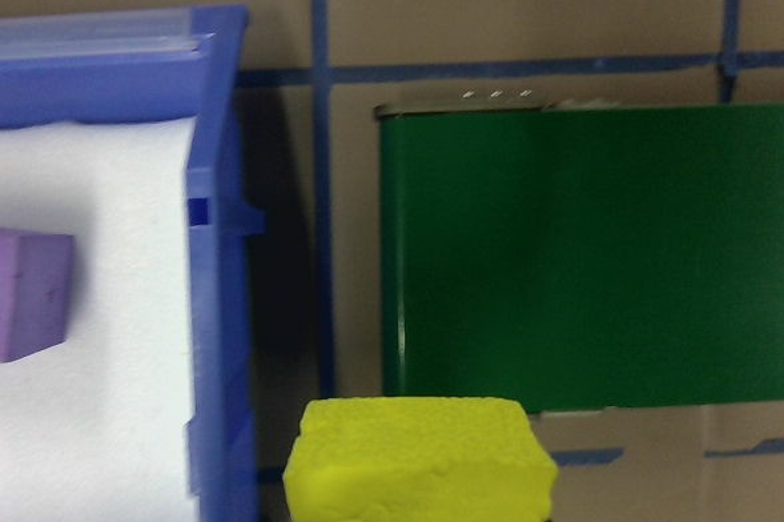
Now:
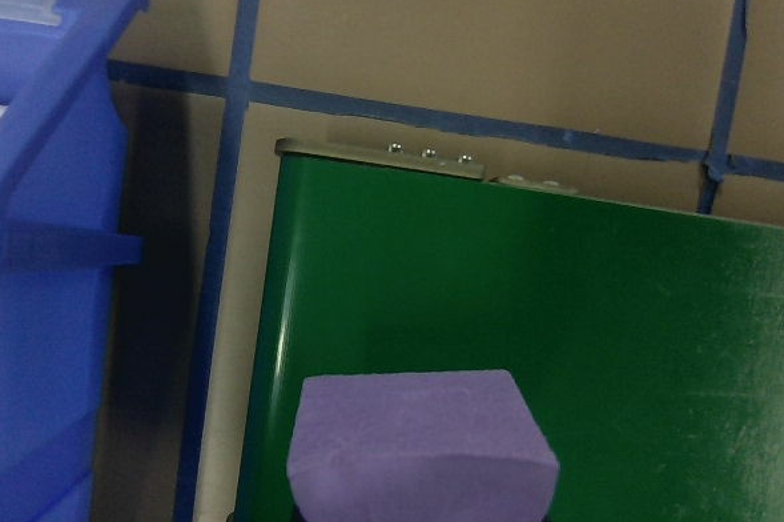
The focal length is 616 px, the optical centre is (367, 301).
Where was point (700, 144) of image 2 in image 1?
[713, 48]
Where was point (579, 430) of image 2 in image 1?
[652, 295]
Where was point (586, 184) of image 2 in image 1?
[621, 100]
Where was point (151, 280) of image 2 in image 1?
[277, 244]
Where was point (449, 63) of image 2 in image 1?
[490, 20]
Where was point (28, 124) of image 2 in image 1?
[214, 124]
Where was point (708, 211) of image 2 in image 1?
[726, 103]
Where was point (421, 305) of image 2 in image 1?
[510, 217]
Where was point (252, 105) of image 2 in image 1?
[334, 87]
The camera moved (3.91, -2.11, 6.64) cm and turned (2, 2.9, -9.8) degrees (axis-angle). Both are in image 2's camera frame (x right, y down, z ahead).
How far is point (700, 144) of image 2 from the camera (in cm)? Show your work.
In image 1: (713, 48)
Lens distortion: small
Corrected for the turn = (713, 48) rotated by (-2, -2.9, 9.8) degrees = (704, 136)
Shift in y = 136 - 144 = -8 px, too small to triangulate
Depth ≈ 31.0 cm
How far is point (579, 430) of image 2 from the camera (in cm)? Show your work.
In image 1: (652, 295)
Lens distortion: small
Corrected for the turn = (652, 295) rotated by (-2, -2.9, 9.8) degrees = (611, 361)
Shift in y = 361 - 430 = -69 px
Pixels from centre = 361 - 301 = 60 px
Depth = (focal length × move down - pixels from centre × move ahead) / shift = (616 × (-2.11) - 60 × 6.64) / (-69) = (-1299.76 - 398.4) / (-69) = -1698.16 / (-69) = 24.6 cm
